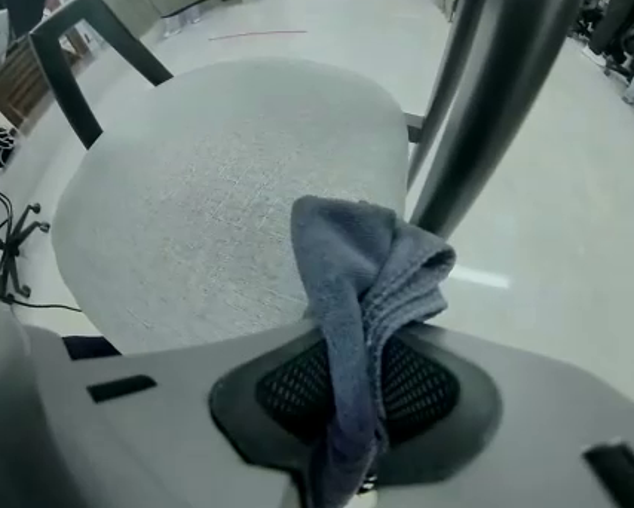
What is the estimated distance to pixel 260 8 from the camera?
1346 mm

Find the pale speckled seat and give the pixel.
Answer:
(204, 205)

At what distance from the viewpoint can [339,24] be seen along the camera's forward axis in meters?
1.024

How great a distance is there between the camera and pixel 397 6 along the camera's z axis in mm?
1041

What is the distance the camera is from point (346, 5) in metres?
1.131

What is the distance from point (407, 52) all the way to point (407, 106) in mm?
498

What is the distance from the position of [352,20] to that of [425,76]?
89.3 centimetres

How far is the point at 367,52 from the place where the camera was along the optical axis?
0.875 m

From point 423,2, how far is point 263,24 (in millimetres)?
1473

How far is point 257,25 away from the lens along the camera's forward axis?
1.189 meters

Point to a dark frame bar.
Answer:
(502, 30)

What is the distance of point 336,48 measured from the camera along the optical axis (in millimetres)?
926

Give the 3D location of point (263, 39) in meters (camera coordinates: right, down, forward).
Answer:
(-0.442, -1.406, 1.090)

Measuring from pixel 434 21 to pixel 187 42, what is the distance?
2.090 metres

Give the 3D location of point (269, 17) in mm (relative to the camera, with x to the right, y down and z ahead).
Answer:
(-511, -1899, 1225)

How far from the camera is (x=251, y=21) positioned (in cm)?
124.4

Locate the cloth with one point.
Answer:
(363, 281)
